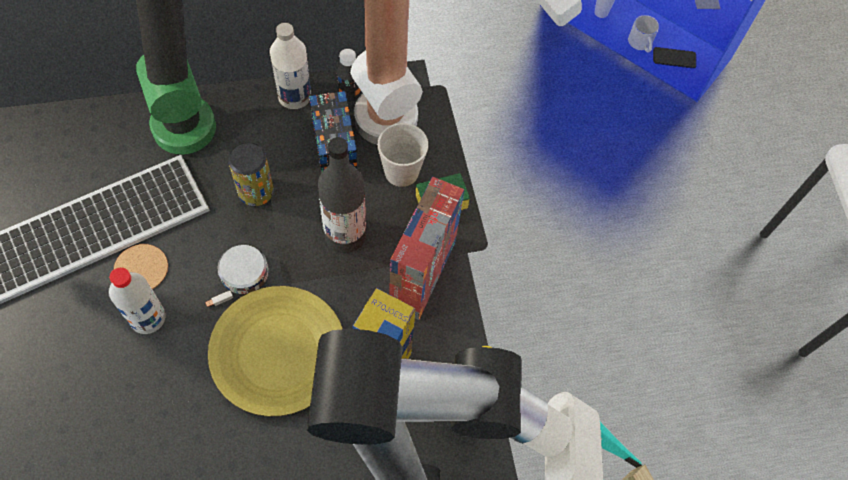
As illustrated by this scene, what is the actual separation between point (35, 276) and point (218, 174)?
36.6 cm

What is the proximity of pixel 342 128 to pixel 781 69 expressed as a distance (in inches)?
75.82

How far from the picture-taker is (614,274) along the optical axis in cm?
251.3

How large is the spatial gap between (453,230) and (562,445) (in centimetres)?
53.8

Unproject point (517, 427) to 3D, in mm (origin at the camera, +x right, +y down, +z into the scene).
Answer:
(104, 209, 947)

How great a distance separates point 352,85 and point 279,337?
0.515 metres

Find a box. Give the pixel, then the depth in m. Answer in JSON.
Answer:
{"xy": [332, 125], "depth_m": 1.578}

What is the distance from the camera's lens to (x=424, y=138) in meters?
1.550

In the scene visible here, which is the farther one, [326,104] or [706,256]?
[706,256]

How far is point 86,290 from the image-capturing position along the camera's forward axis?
1.490 m

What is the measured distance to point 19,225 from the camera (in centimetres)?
152.5

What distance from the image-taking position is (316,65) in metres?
2.114

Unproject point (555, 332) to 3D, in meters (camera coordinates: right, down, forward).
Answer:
(0.375, 0.264, 2.423)

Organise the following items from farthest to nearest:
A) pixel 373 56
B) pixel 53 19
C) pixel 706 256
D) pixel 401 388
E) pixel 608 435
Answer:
1. pixel 706 256
2. pixel 53 19
3. pixel 373 56
4. pixel 608 435
5. pixel 401 388

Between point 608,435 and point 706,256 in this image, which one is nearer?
point 608,435

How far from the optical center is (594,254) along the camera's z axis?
2539 mm

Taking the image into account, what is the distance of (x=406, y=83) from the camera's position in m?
1.513

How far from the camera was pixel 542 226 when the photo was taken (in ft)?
8.444
